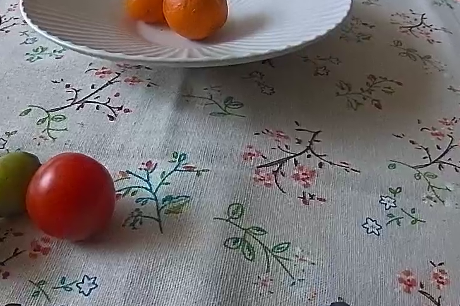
If the goal is to get the red tomato @ column 72, row 192 nearer the photo's vertical midline, should I tap its right or left side?
[a] left
[b] right
Answer: a
To move the red tomato @ column 72, row 192 to the centre of the picture, should it be slid right or left?
[a] left
[b] right
Answer: b
